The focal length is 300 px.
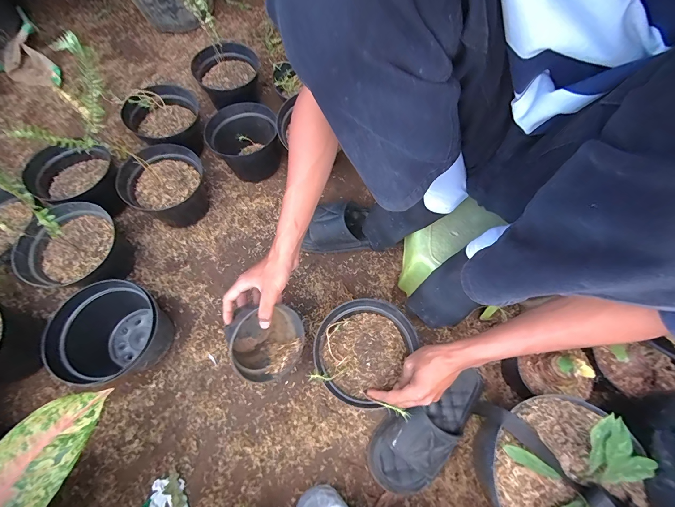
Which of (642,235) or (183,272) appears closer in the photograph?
(642,235)

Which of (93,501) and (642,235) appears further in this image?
(93,501)

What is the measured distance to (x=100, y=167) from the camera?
692 mm

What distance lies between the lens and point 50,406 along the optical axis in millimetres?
379

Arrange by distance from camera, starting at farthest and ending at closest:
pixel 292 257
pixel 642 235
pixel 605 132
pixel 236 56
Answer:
pixel 236 56 > pixel 292 257 > pixel 605 132 > pixel 642 235

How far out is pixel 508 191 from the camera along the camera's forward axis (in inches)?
15.55

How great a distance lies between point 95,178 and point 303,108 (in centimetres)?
57.1

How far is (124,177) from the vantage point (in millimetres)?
647

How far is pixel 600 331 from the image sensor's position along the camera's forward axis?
13.09 inches

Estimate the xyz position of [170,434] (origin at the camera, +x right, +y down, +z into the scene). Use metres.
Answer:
(-0.313, 0.339, 0.558)

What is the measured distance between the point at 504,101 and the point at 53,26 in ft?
4.689

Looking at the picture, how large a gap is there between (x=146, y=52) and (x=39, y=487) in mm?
1137

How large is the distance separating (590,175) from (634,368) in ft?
1.649

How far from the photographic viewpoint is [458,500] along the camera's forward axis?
0.518 metres

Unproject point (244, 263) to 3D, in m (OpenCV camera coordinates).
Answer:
(-0.218, 0.023, 0.700)

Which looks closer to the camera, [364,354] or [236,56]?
[364,354]

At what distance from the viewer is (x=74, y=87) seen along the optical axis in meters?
0.887

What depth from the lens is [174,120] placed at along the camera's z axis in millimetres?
741

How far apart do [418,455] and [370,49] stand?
57.3 centimetres

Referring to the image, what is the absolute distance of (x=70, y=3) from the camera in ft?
3.392

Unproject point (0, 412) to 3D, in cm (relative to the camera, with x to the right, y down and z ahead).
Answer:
(-68.1, 32.1, 60.2)

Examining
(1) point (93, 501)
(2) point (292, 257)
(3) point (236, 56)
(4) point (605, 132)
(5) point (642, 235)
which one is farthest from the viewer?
(3) point (236, 56)

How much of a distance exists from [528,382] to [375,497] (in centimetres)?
33.0
